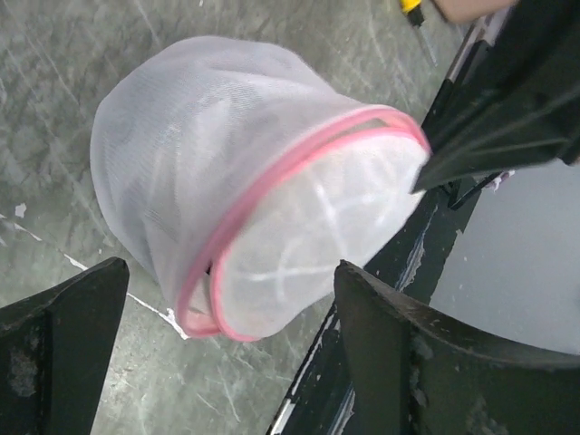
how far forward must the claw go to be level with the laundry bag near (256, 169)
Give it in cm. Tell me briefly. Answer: Approximately 3.5 cm.
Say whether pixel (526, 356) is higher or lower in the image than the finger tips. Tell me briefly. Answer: Pixel (526, 356) is lower in the image.
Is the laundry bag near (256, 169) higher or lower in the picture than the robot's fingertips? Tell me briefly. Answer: In the picture, the laundry bag near (256, 169) appears higher than the robot's fingertips.
